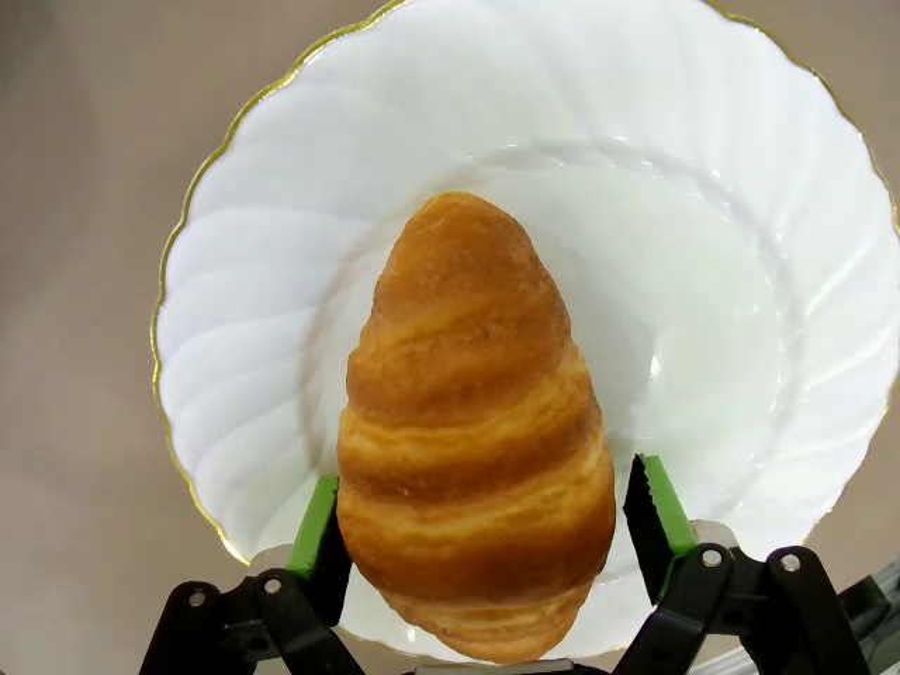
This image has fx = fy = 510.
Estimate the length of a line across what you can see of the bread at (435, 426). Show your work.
Physical size: about 6.1 cm
Edge pixels: (341, 425), (605, 430)
Size in the image = sqrt((605 - 341)^2 + (430 - 425)^2) = 264 px
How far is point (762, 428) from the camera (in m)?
0.139
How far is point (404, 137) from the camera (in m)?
0.101
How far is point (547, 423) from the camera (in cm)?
10.1
